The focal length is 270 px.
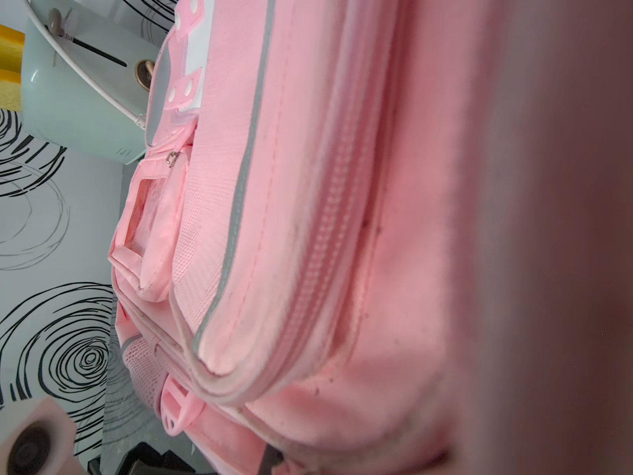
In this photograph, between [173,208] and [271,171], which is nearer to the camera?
[271,171]

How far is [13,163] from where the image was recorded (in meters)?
0.40

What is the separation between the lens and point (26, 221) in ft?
1.35

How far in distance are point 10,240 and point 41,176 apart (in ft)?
0.38

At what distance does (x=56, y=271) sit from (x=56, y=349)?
0.417 ft

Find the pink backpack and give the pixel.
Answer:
(328, 206)

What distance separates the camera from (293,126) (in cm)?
6.8

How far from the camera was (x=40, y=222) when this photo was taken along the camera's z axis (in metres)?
0.42

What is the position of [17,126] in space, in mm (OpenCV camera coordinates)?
(-517, -180, 408)

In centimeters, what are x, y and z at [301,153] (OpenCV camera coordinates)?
(-0.4, -1.9, 6.5)

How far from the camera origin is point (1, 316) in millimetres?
374

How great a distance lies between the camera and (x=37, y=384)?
1.303 ft

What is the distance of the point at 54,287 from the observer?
423mm

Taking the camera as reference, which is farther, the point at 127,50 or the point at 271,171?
the point at 127,50

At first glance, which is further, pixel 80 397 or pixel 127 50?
pixel 80 397

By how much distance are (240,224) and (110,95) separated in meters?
0.30

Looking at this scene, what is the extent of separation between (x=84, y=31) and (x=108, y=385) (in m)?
0.47

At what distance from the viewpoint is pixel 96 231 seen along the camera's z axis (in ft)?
1.55
